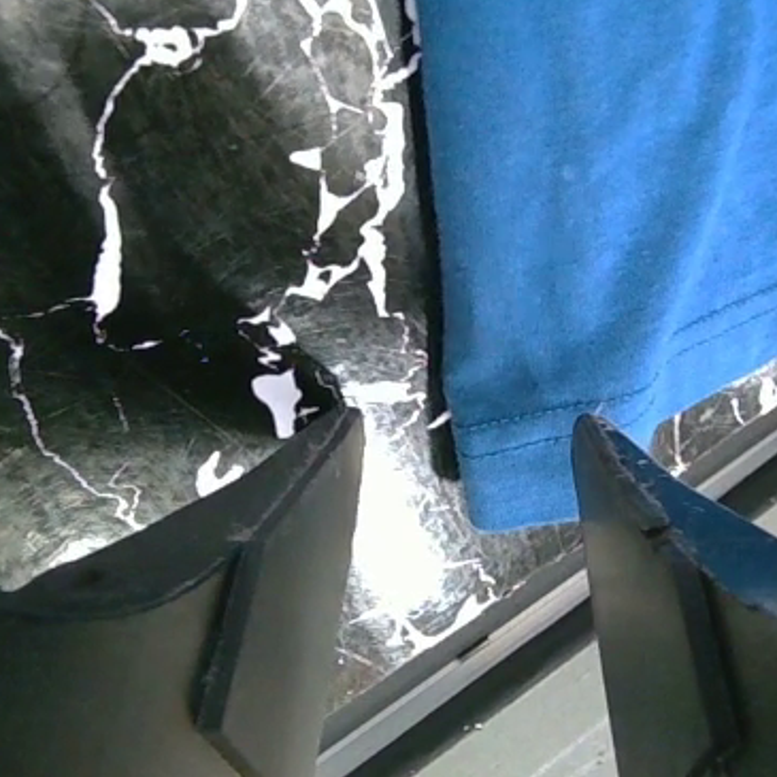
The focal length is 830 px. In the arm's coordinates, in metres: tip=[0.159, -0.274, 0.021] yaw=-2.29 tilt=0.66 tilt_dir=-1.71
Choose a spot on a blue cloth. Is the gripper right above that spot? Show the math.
Blue cloth: at (765, 67)
Going straight down, the gripper lands at: (424, 399)
Gap right in the picture ≈ 0.072 m
Gap up in the picture ≈ 0.056 m
Picture right, in the arm's axes = (cos(yaw), sin(yaw)) = (cos(-2.29), sin(-2.29)) = (-0.659, -0.752)
Picture up, in the arm's axes = (-sin(yaw), cos(yaw)) = (0.752, -0.659)
Move = gap right · picture right + gap up · picture up = 0.072 · (-0.659, -0.752) + 0.056 · (0.752, -0.659) = (-0.005, -0.091) m
Goal = tip + move = (0.159, -0.274) + (-0.005, -0.091) = (0.154, -0.365) m
Distance to move = √((-0.005)² + (-0.091)²) = 0.091 m
Lined up (within 0.02 m)? 0.091 ≥ 0.02, so no
